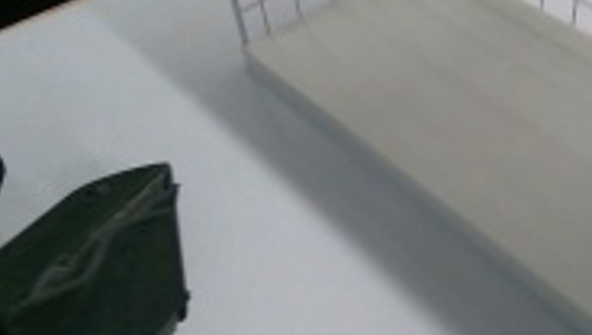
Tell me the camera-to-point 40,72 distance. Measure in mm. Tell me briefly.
Approximately 471 mm.
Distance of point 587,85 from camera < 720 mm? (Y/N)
Y
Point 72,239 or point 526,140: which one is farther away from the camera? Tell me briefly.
I'd go with point 526,140.
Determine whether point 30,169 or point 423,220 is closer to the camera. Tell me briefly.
Going with point 423,220.
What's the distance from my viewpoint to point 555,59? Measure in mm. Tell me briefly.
It's about 375 mm away.
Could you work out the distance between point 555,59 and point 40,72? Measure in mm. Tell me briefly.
Around 316 mm.
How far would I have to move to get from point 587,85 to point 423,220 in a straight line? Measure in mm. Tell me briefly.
I'd say 120 mm.
